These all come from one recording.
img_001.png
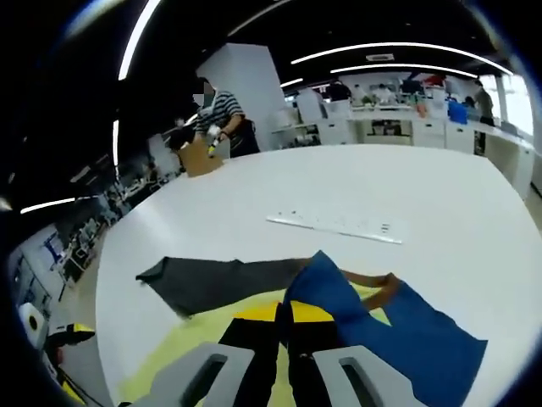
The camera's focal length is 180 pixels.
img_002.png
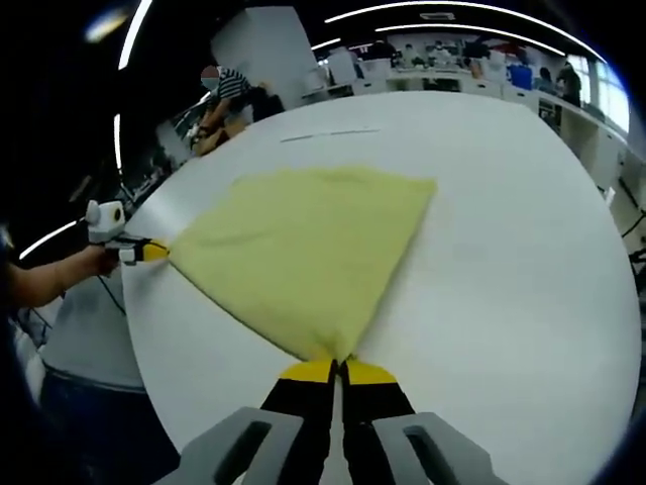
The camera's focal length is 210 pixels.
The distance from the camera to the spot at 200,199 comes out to 17.3 in.
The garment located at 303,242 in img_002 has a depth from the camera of 7.9 in.
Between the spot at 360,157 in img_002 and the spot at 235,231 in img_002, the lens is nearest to the spot at 235,231 in img_002.
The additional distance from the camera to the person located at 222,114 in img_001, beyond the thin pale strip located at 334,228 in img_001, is 38.4 in.
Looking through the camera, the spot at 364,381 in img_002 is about 3.3 in away.
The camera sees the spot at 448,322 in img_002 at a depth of 4.7 in.
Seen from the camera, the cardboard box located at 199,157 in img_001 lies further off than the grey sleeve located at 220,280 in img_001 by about 30.9 in.
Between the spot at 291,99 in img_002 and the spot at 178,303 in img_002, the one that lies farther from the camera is the spot at 291,99 in img_002.
